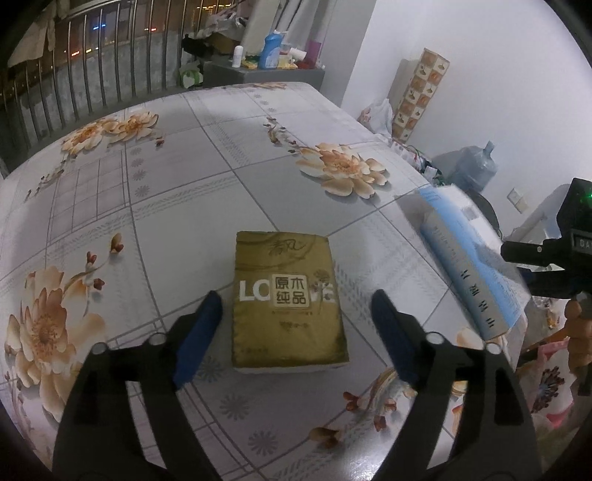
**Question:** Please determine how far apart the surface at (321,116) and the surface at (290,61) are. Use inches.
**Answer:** Looks like 33.1 inches.

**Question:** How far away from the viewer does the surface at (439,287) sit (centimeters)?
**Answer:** Close to 16.9 centimeters.

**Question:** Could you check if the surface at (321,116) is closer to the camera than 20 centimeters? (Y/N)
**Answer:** N

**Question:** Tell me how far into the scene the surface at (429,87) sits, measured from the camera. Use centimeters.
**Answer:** I'd estimate 105.6 centimeters.

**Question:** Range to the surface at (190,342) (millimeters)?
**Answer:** 76 millimeters or so.

